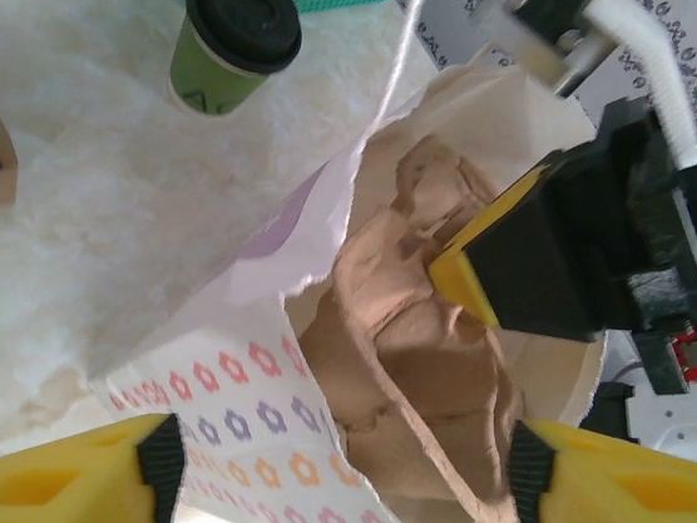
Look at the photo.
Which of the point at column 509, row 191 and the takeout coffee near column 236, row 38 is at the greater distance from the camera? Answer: the takeout coffee near column 236, row 38
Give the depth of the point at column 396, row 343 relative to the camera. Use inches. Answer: 8.5in
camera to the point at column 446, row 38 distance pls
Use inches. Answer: 29.0in
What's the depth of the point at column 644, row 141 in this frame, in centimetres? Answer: 15.8cm
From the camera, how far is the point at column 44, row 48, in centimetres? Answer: 37.9cm
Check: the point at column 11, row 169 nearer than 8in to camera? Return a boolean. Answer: false
